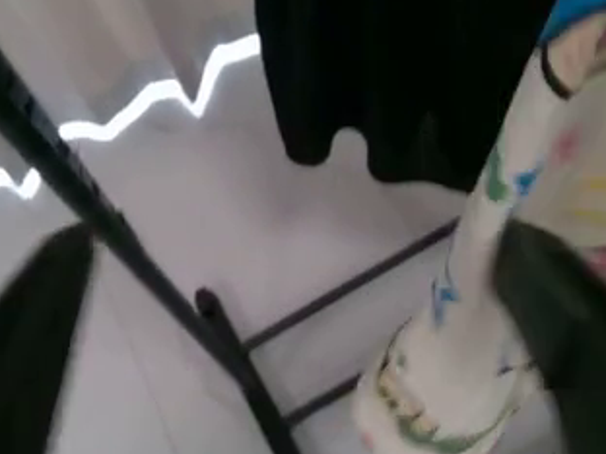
What's the distance between point 368,311 and point 136,319 (cm)? -> about 39.8 centimeters
Please tell me the depth of point 492,76 as seen from the camera. In cm, please. -> about 54.9 centimeters
Measure point 237,136 to point 51,156, straight line. In cm, please. -> about 79.3 centimeters
Which is farther from the spot the photo was taken from, point 237,136 or point 136,319? -> point 237,136
Could you tell me how far apart point 168,404 and point 492,76 really are (cm)? -> about 70.5 centimeters
How far is point 51,156 from where the picture was taken (cm)? -> about 46.3 centimeters
Quick one: depth of point 168,404 (cm)? -> about 98.3 centimeters
Distance of point 399,270 from the lens (cm)? -> about 105.7 centimeters
